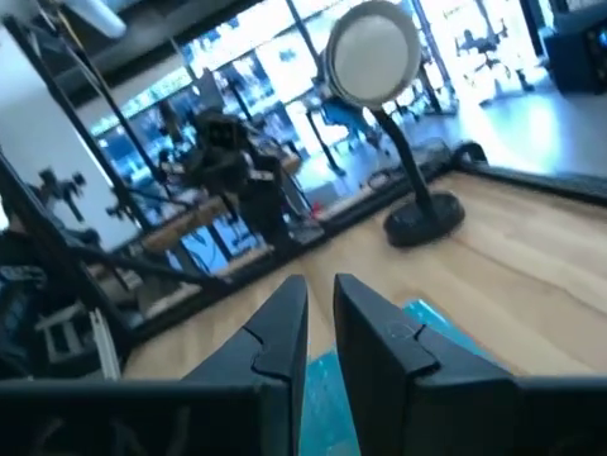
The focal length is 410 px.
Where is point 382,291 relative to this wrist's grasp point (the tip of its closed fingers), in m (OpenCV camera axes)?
(0.098, 0.067, 0.447)

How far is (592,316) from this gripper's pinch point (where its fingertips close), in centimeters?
36.4

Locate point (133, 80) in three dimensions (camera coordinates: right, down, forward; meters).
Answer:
(-1.565, -1.355, 3.724)

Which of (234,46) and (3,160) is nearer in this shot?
(3,160)

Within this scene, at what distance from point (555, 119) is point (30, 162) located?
12.843 feet

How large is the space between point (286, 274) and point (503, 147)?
2657 mm

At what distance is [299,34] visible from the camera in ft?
13.102

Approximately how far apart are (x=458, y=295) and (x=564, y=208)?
18.9 centimetres

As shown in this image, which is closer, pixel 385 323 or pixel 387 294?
pixel 385 323

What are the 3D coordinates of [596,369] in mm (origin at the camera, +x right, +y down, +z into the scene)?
(228, 110, 325)

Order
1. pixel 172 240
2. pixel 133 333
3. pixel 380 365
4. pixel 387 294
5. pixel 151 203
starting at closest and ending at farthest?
pixel 380 365 → pixel 387 294 → pixel 133 333 → pixel 172 240 → pixel 151 203

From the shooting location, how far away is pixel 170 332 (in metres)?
0.778

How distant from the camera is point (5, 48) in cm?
298.0

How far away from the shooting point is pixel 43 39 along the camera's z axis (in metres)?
1.817

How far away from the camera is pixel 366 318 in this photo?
80 mm

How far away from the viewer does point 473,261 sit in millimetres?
520

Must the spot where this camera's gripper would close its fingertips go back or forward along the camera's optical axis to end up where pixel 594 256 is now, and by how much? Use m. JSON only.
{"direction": "forward", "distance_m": 0.321}

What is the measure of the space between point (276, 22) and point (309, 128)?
3.432 ft

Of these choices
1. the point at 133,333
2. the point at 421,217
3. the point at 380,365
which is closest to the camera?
the point at 380,365

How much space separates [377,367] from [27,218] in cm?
76.5

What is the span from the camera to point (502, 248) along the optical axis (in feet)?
1.684

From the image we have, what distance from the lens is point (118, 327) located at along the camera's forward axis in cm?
77.4

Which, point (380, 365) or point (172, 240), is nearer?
point (380, 365)

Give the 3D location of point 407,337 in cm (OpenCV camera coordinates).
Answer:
(1.8, 1.9, 7.2)

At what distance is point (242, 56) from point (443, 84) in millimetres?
1964

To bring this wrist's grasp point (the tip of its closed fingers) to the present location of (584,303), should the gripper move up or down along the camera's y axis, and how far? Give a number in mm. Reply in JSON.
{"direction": "down", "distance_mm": 51}

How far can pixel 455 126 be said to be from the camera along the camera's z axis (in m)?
3.778
